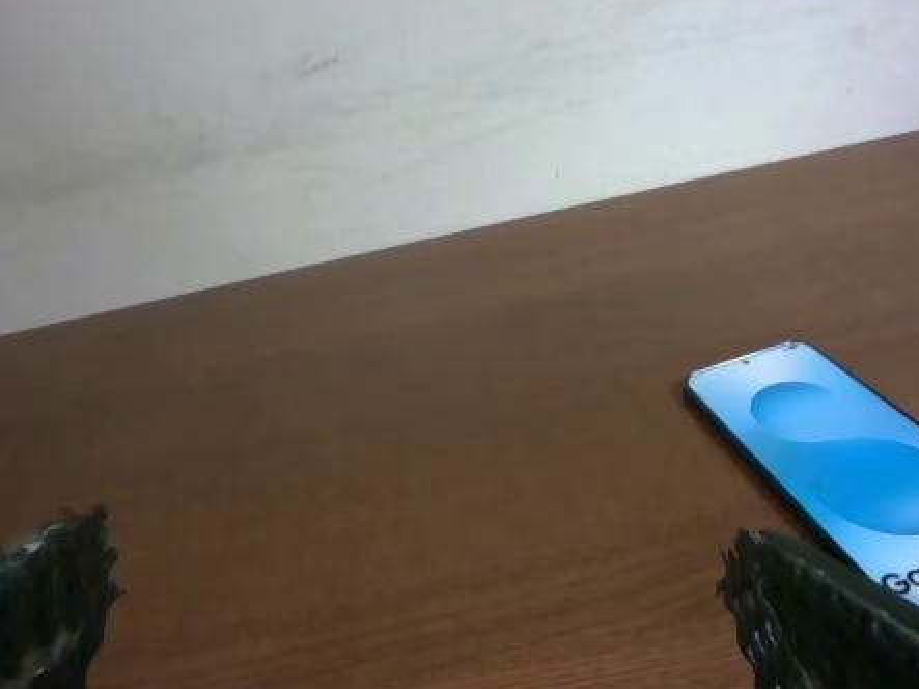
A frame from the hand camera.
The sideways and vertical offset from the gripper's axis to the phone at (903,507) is 0.19 m right and 0.12 m down.
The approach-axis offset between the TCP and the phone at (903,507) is 0.14 m.
